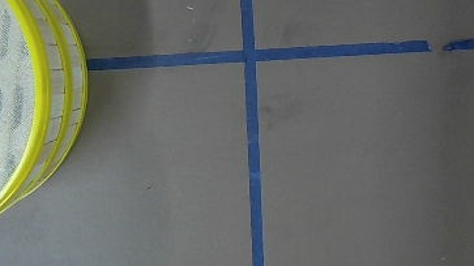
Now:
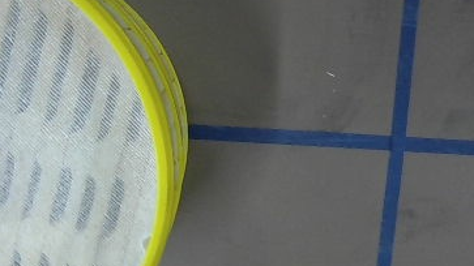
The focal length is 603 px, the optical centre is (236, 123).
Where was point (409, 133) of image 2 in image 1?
[257, 46]
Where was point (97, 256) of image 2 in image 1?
[10, 144]
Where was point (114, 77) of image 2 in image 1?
[5, 11]
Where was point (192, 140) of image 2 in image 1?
[91, 71]
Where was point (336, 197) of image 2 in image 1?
[208, 103]
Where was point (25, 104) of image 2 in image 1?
out of view
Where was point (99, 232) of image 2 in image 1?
[9, 126]
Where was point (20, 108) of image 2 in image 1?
out of view
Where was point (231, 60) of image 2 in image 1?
[112, 5]
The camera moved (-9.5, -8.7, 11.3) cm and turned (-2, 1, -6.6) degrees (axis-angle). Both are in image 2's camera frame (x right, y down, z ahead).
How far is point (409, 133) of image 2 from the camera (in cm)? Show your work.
Same point in image 1: (257, 46)
Lens distortion: small
Corrected for the turn = (257, 46) rotated by (2, -1, 6.6) degrees = (257, 27)
Shift in x = 257 - 409 = -152 px
Pixels from centre = 257 - 236 = 21 px
Depth = (focal length × move right - pixels from centre × move ahead) / shift = (603 × (-9.5) - 21 × 11.3) / (-152) = (-5728.5 - 237.3) / (-152) = -5965.8 / (-152) = 39.2 cm
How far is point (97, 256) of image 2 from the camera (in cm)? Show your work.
Same point in image 1: (10, 144)
Lens distortion: small
Corrected for the turn = (10, 144) rotated by (2, -1, 6.6) degrees = (-2, 96)
Shift in y = 96 - 256 = -160 px
Pixels from centre = 96 - 123 = -27 px
Depth = (focal length × move down - pixels from centre × move ahead) / shift = (603 × (-8.7) - (-27) × 11.3) / (-160) = (-5246.1 - (-305.1)) / (-160) = -4941 / (-160) = 30.9 cm
